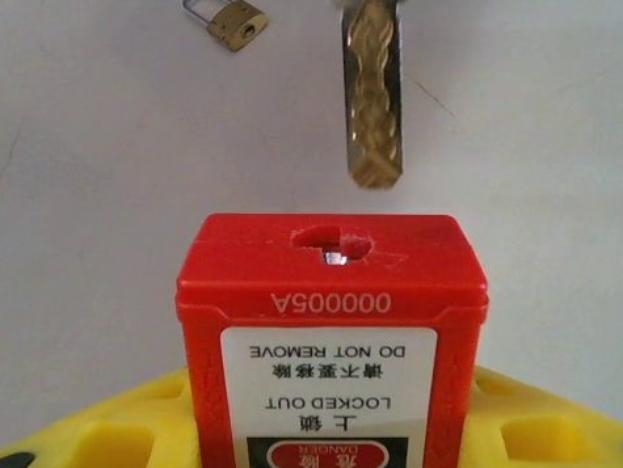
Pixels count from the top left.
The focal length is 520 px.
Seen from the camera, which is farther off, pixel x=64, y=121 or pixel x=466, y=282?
The farther one is pixel x=64, y=121.
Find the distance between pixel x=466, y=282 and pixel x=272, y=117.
About 228 mm, straight-line.
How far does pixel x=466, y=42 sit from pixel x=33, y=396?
That's roughly 272 mm.
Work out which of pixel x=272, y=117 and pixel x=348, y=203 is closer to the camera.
Pixel x=348, y=203 is closer to the camera.
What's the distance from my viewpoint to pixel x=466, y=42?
About 255 mm from the camera.
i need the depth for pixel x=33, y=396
248 mm.
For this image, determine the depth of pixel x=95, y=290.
264 mm.
